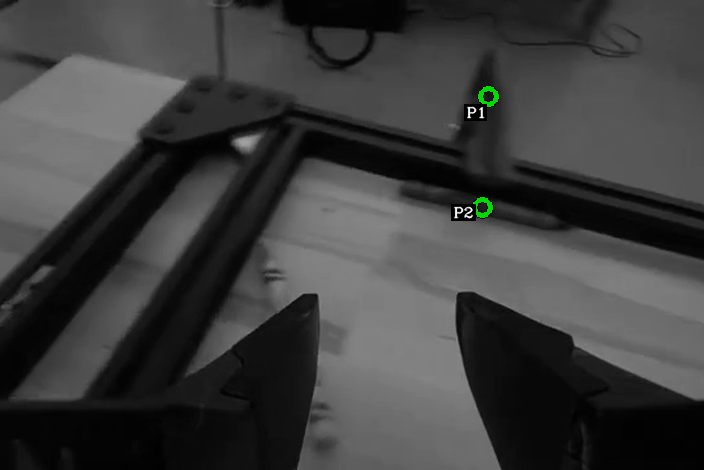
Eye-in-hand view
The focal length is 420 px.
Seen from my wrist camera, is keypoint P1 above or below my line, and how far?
Up: 5 cm
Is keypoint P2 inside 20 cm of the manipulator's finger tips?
Yes
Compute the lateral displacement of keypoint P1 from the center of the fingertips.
Right: 6 cm
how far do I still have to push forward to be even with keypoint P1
Approximately 15 cm
